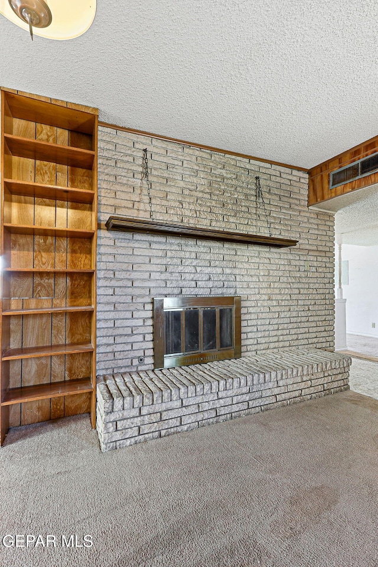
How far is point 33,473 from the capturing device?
1.82 metres

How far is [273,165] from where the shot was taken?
357 centimetres

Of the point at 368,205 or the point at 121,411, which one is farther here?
the point at 368,205

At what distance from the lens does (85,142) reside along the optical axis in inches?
104

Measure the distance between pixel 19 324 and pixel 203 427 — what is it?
5.72 feet

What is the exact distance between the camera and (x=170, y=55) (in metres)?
1.90

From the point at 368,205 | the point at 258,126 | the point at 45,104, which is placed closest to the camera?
the point at 45,104

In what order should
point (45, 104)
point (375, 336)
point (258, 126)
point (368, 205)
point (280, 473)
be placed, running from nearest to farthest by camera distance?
point (280, 473)
point (45, 104)
point (258, 126)
point (368, 205)
point (375, 336)

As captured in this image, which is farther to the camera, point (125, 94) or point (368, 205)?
point (368, 205)

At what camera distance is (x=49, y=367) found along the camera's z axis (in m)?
2.51

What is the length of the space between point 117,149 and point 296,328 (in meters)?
2.92

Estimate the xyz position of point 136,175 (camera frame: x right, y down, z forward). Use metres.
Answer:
(-0.51, -1.04, 2.79)

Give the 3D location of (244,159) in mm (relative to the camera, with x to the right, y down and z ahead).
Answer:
(643, -1441, 3387)

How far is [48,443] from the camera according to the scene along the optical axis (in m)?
2.15

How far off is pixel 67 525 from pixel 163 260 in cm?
208

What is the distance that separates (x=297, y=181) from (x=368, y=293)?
4.95 meters

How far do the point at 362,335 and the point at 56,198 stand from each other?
7601mm

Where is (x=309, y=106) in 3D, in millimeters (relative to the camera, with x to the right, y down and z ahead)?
(1008, -1476, 2426)

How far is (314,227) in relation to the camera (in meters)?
3.90

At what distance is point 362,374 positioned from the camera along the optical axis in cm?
395

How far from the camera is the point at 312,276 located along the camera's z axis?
3.87 meters

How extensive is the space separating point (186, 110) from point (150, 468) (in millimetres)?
2755

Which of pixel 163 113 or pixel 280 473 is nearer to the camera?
pixel 280 473
